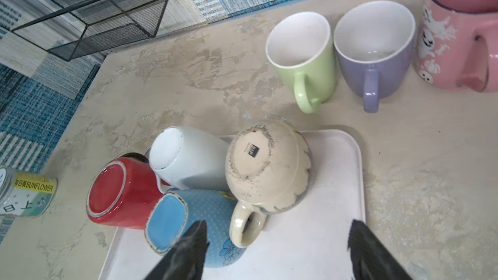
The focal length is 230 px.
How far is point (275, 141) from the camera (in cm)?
23.8
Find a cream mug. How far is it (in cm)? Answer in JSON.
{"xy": [269, 175], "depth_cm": 22.8}
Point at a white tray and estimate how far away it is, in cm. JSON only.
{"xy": [292, 272], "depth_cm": 25.9}
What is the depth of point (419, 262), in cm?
22.3
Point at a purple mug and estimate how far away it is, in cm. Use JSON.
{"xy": [383, 66], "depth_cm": 24.3}
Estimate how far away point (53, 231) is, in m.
0.448
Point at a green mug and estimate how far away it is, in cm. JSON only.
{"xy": [303, 40], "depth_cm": 31.3}
